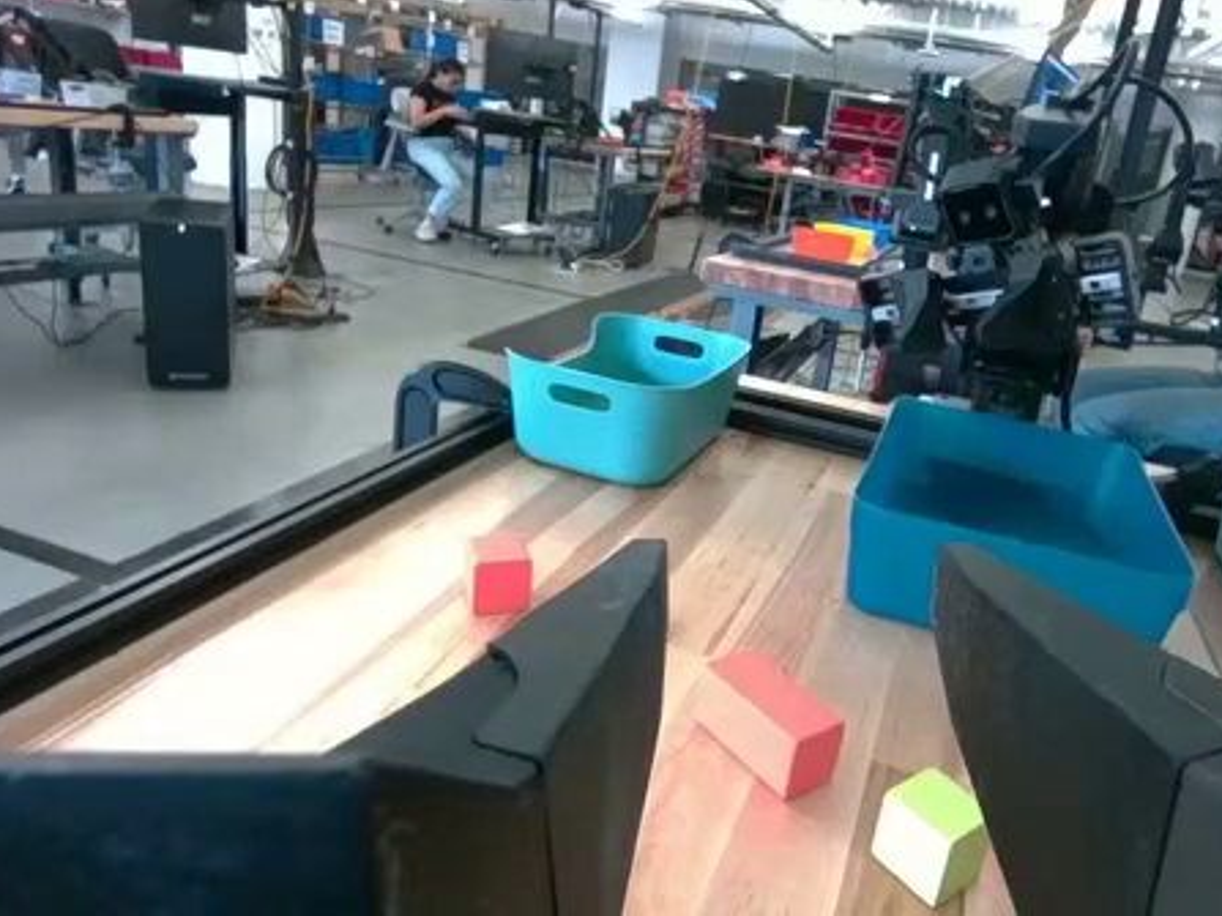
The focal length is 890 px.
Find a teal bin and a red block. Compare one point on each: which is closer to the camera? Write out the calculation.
Teal bin: pixel (616, 411), depth ≈ 59.7 cm
Red block: pixel (764, 715), depth ≈ 35.3 cm
Depths: 35.3 < 59.7
Closer: red block
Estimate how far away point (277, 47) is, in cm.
432.8
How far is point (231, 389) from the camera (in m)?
3.103
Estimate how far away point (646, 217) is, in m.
4.714
